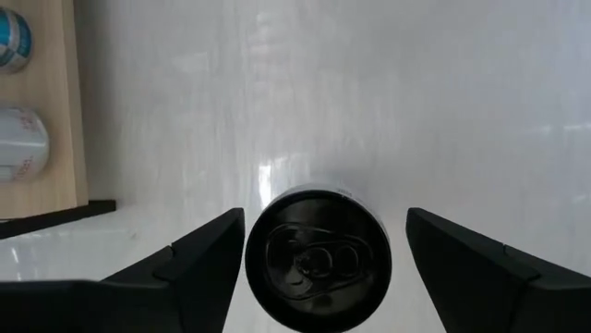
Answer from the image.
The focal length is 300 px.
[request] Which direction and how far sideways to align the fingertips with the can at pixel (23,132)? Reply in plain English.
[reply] Approximately 8.7 inches to the left.
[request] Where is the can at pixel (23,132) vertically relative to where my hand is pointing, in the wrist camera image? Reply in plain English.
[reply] It's 0.2 inches up.
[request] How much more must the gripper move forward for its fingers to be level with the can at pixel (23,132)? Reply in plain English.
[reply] About 4.9 inches along the axis.
